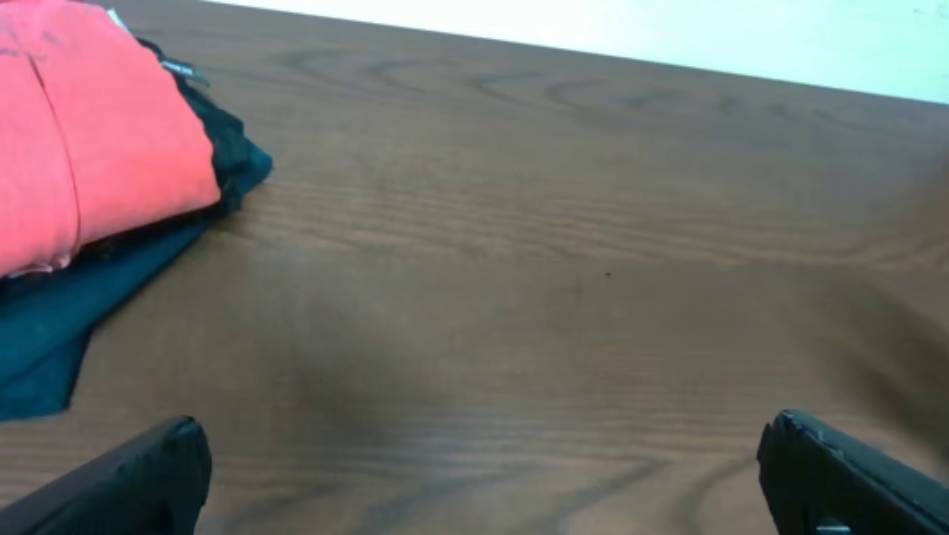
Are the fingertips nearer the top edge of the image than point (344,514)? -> yes
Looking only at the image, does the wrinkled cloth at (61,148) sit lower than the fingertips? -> no
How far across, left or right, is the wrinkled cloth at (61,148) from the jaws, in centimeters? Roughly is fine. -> left: 21 centimeters
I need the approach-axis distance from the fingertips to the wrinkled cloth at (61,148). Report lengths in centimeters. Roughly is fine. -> 21 centimeters
